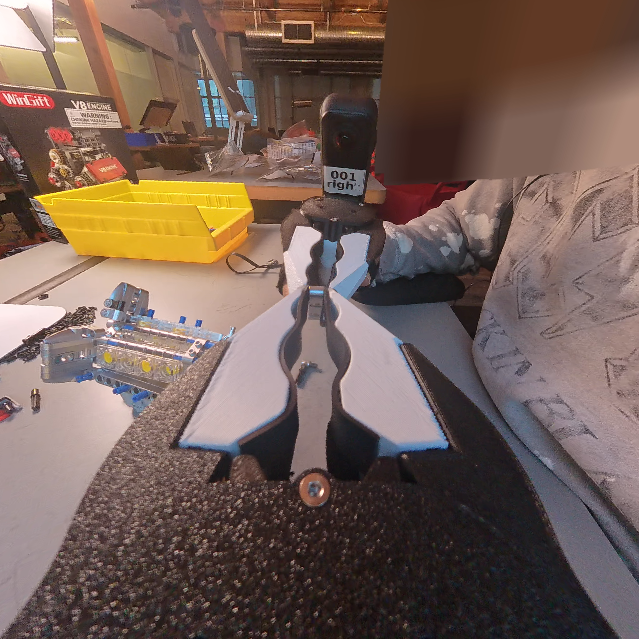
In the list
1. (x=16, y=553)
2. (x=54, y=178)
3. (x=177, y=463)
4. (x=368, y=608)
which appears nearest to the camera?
(x=368, y=608)

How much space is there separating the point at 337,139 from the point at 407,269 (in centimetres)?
21.8

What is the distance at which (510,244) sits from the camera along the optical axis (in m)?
0.28

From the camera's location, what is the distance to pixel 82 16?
281.5cm

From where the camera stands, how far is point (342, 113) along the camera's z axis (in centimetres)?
20.4

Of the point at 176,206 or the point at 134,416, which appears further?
the point at 176,206

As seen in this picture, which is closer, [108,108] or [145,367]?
[145,367]

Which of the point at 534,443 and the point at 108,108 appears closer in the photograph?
the point at 534,443

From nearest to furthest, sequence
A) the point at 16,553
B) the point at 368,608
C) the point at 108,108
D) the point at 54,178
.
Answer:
1. the point at 368,608
2. the point at 16,553
3. the point at 54,178
4. the point at 108,108

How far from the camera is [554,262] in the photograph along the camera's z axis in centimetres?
22.2

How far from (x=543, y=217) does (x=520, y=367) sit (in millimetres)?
140

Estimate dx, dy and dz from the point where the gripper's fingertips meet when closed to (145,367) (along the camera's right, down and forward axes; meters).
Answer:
(-0.125, 0.049, 0.039)

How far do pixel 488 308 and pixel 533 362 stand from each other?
8.4cm

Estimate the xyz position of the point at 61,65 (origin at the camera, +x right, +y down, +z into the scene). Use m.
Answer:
(-3.151, -3.102, 3.269)

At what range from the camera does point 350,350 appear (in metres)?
0.09

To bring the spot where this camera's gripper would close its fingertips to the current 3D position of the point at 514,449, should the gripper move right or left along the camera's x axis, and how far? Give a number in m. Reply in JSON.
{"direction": "right", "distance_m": 0.151}

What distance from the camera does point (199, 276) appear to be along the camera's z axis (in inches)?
17.39

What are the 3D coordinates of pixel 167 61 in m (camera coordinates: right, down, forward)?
(-2.790, -4.724, 4.913)

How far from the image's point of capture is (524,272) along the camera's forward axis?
0.825 feet

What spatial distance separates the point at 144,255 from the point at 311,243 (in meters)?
0.41

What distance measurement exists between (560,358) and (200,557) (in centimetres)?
25.5

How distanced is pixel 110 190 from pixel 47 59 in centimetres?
189.7

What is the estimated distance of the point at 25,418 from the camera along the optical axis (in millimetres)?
219

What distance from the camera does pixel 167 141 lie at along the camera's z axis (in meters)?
2.98

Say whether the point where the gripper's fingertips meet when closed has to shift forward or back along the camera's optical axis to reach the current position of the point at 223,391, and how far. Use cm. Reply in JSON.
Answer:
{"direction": "back", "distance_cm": 7.5}

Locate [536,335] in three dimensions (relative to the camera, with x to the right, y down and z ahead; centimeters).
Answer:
(18.1, 1.3, 22.3)

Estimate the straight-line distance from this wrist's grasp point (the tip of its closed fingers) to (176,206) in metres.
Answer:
0.38
